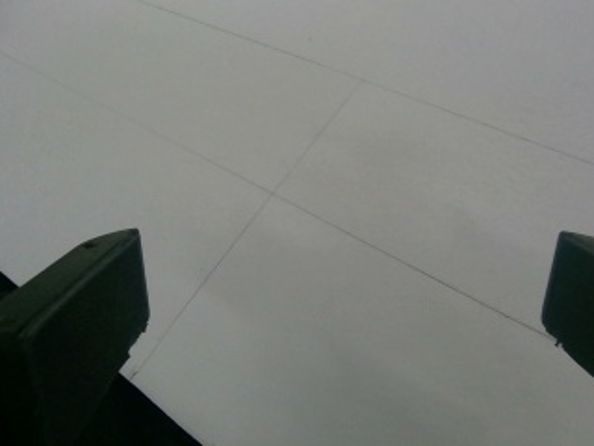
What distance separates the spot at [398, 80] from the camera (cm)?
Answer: 23.7 centimeters.
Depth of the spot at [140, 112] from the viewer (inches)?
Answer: 10.0 inches.
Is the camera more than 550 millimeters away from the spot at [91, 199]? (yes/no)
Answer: No.
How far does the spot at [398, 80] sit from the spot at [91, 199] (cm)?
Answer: 18.9 centimeters.
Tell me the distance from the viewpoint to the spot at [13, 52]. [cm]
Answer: 30.1 centimeters.
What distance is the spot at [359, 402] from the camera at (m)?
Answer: 0.161 meters.
